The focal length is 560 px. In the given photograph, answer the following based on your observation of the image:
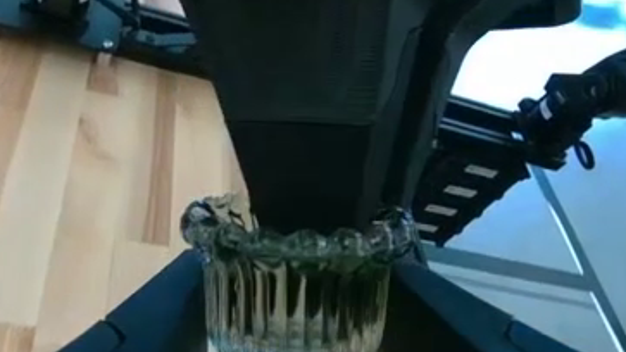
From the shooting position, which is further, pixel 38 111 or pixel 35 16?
pixel 35 16

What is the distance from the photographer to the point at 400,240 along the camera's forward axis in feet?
0.327

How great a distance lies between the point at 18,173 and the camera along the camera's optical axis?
1.382 ft

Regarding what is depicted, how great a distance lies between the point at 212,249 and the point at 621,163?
3.329 m

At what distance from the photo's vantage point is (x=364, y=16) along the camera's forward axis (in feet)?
0.308

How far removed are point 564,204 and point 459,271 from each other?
0.858 meters

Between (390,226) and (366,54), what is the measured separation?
30mm

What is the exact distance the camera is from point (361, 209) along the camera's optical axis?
0.330 ft

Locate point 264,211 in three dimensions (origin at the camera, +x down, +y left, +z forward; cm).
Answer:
(0.6, 0.9, 10.3)

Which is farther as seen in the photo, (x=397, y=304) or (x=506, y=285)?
(x=506, y=285)

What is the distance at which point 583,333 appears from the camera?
2032mm

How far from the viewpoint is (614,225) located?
2.615 meters

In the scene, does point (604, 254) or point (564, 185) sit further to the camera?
point (564, 185)

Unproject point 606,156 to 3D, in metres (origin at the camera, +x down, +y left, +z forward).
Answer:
(-0.099, -1.458, 3.006)

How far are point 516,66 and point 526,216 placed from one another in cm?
109.9

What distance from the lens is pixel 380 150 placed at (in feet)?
0.336

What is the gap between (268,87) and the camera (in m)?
0.097
